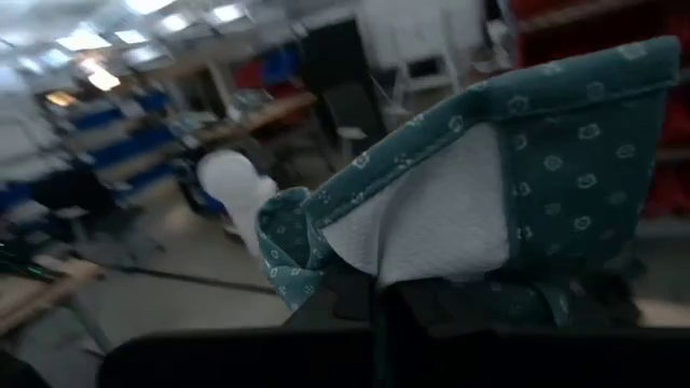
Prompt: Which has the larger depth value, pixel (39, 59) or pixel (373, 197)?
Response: Pixel (39, 59)

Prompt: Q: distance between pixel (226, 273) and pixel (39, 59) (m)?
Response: 3.08 metres

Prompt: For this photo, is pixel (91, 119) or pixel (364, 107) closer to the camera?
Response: Pixel (364, 107)

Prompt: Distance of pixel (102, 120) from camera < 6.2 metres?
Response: Yep

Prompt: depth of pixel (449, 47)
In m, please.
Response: 3.02 metres

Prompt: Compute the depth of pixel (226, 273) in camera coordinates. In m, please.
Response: 3.12 metres

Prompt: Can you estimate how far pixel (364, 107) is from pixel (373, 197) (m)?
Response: 2.69 metres

